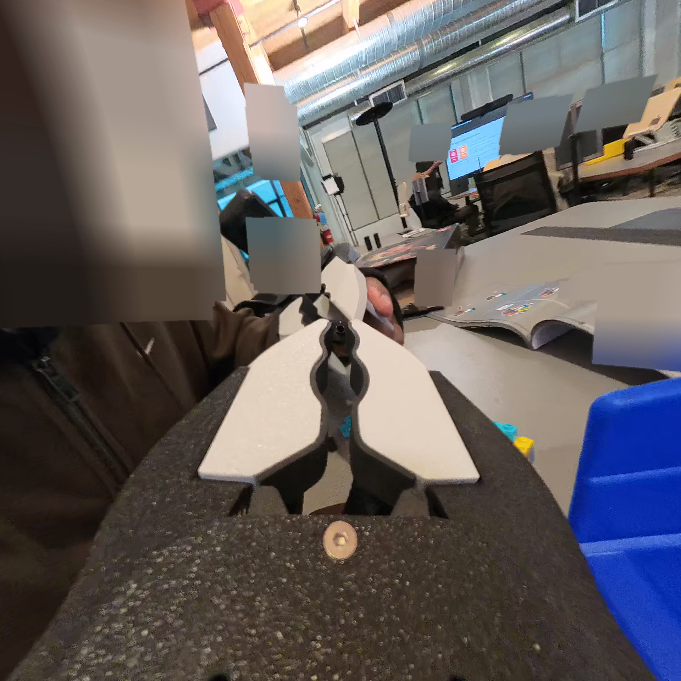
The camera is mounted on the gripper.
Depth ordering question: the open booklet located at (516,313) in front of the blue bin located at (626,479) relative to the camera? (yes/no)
no

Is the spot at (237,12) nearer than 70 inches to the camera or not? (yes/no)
no

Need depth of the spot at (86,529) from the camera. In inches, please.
approximately 7.7 inches

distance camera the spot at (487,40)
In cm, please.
approximately 445.4 centimetres

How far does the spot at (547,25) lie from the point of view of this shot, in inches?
approximately 175.9 inches

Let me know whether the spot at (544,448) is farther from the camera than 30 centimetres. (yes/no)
no

